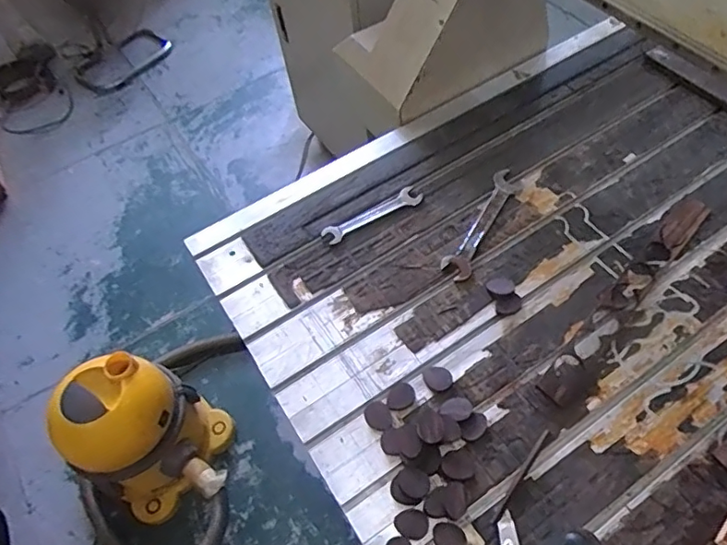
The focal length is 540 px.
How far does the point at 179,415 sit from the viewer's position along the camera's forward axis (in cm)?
136.6

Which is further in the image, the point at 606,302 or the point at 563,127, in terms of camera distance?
the point at 563,127

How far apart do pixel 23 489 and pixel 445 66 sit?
152.7cm

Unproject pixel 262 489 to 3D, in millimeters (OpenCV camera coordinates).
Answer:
(-269, 582, 1471)

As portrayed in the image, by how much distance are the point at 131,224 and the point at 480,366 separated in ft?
5.514

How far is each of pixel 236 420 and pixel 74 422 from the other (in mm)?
465

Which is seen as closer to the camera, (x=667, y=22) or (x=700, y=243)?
(x=667, y=22)

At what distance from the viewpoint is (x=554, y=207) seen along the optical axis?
949 millimetres

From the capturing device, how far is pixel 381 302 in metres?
0.882

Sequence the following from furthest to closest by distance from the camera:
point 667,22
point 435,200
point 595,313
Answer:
point 435,200, point 595,313, point 667,22

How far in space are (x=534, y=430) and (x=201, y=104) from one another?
7.005 ft

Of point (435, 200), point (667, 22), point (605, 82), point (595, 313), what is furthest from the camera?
point (605, 82)

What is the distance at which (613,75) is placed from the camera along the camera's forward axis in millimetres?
1134

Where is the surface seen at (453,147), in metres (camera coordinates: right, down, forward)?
(0.176, -0.245, 1.054)

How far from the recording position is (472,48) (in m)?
1.055

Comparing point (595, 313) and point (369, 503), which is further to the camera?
point (595, 313)

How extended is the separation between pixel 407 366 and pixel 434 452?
0.458ft

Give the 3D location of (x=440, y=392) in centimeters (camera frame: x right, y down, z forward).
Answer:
(11.3, 17.5, 78.5)

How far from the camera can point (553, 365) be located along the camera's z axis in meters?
0.781

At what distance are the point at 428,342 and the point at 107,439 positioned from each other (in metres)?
0.846

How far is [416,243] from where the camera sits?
3.071ft

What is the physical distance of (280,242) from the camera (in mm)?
972

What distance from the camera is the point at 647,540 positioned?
0.647m
